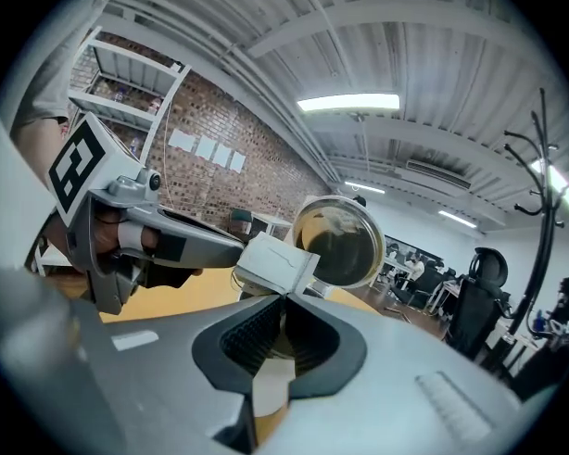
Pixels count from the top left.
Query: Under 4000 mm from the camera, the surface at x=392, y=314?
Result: Yes.
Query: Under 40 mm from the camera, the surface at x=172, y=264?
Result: No.
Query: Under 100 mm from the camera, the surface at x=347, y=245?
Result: No.
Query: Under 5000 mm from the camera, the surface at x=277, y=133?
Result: Yes.
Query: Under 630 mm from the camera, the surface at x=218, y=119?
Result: No.
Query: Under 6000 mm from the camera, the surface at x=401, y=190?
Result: Yes.
